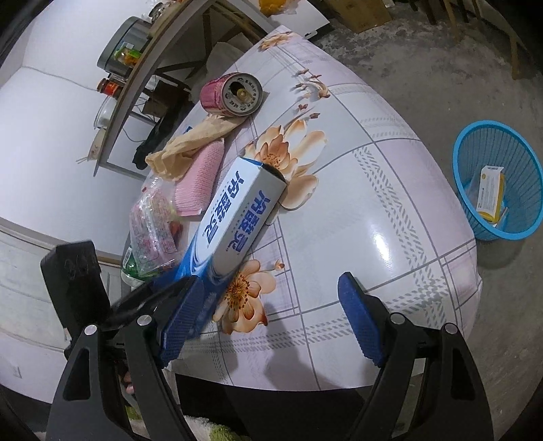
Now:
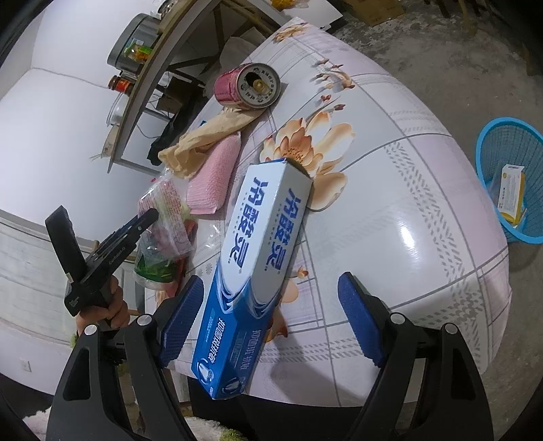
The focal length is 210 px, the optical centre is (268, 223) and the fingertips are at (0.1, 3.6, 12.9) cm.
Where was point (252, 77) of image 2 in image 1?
[236, 86]
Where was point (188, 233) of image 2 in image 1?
[173, 234]
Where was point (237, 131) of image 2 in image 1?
[221, 137]
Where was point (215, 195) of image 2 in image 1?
[200, 197]
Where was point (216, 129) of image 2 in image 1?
[201, 135]
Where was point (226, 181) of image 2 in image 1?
[211, 184]
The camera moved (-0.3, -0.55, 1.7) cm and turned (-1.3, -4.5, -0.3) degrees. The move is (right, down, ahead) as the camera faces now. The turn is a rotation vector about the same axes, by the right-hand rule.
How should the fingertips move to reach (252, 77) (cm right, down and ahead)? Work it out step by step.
In image 1: (236, 86)
Lens distortion: too large to triangulate
Depth by eye ~ 20.1 cm
Right of the camera ~ -1.9 cm
Down from the camera ~ -17.2 cm
Offset = (right, down, depth) - fingertips = (-1.9, -17.2, 20.1) - (0.1, 3.6, 12.9) = (-2.0, -20.8, 7.2) cm
Between the fingers? no
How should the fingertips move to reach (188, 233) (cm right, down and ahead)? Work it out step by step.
In image 1: (173, 234)
Lens distortion: small
Without the rotation = (173, 234) rotated by (1.3, 4.5, 0.3) degrees = (192, 229)
Disparity in x = 192 - 188 = 4 px, too small to triangulate
Depth by eye ~ 29.5 cm
Right of the camera ~ -11.9 cm
Down from the camera ~ 1.4 cm
Offset = (right, down, depth) - fingertips = (-11.9, 1.4, 29.5) - (0.1, 3.6, 12.9) = (-12.0, -2.2, 16.6) cm
Between the fingers? no
